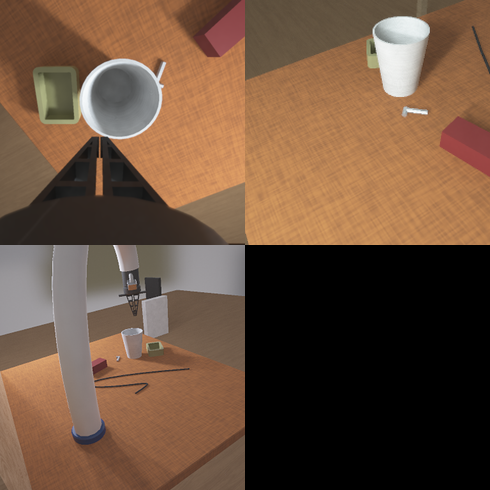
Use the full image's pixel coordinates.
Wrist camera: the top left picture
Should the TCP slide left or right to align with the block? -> Easy: right.
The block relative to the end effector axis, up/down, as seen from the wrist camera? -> Offset is 10.7 cm up.
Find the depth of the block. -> Somewhere near 22.7 cm.
